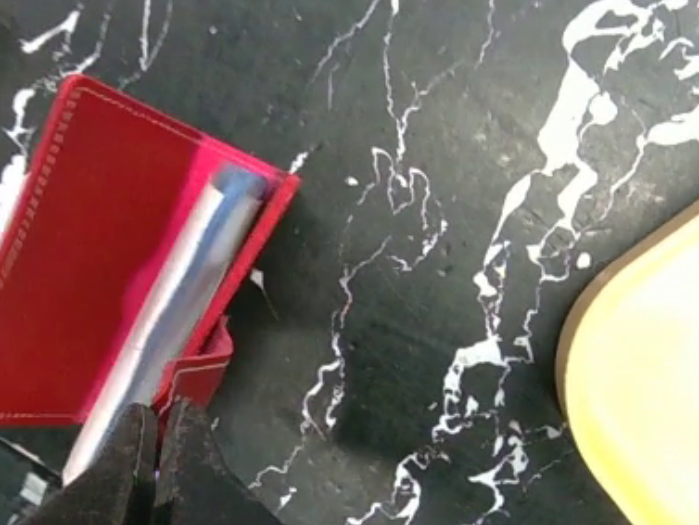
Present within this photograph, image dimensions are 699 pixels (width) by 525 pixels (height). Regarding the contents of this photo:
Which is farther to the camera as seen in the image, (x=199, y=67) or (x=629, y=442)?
(x=199, y=67)

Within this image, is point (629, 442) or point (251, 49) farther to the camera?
point (251, 49)

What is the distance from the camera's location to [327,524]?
0.26 meters

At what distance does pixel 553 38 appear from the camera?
251mm

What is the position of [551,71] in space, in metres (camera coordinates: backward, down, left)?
(-0.252, -0.055, -0.056)

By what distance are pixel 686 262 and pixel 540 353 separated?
46mm

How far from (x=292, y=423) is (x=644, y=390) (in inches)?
4.09

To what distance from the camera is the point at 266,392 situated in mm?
262

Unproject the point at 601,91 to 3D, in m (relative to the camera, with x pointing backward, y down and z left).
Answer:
(-0.250, -0.048, -0.070)

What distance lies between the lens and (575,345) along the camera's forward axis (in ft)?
0.68

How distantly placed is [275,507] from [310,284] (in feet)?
0.24

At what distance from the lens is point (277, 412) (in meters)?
0.26

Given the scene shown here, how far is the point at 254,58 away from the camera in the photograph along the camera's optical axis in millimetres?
263

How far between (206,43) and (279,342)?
10.1 centimetres

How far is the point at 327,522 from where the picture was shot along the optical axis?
260 millimetres

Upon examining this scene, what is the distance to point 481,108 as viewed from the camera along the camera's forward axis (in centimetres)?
25.4

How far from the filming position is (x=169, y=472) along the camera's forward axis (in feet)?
0.33

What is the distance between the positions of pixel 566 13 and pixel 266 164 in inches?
3.82

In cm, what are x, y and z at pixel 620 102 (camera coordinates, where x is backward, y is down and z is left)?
(-24.9, -4.4, -7.5)

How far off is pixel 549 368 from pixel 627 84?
84 millimetres
